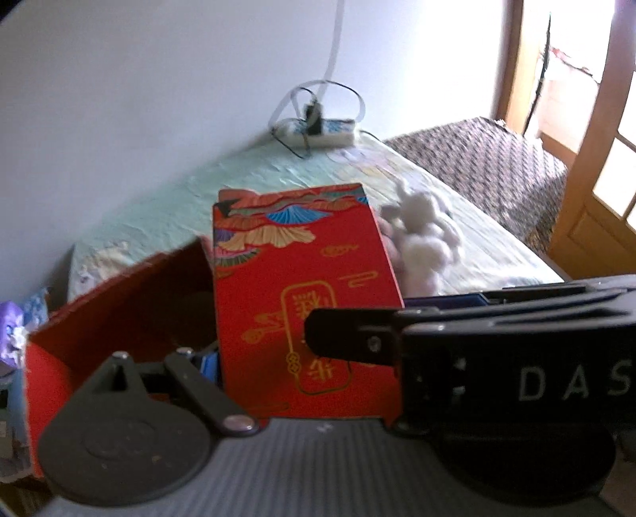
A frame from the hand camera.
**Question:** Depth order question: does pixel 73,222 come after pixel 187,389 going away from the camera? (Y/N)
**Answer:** Y

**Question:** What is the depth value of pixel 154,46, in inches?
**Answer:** 14.6 inches

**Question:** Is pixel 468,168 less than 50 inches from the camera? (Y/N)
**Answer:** Y

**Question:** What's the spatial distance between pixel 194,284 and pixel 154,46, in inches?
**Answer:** 18.7 inches

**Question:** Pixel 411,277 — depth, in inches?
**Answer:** 13.0 inches

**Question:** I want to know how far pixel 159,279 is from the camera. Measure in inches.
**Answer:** 11.6 inches

